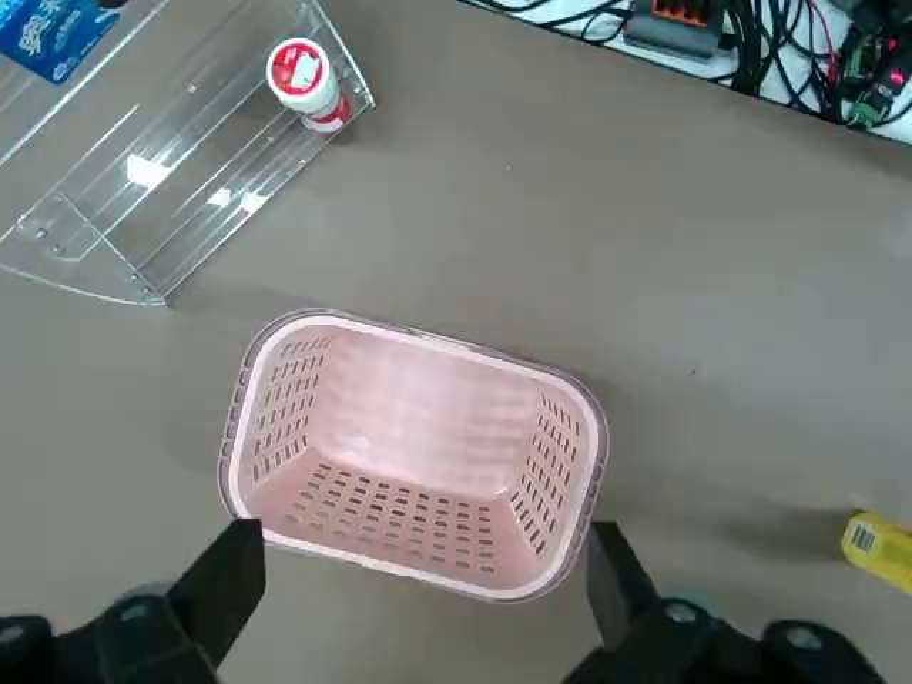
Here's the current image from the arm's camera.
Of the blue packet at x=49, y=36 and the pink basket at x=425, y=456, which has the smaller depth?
The blue packet.
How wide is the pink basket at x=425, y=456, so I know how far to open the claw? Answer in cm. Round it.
20 cm.
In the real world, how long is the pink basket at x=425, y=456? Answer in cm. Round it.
30 cm.
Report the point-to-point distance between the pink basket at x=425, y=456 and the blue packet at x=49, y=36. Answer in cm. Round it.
47 cm.
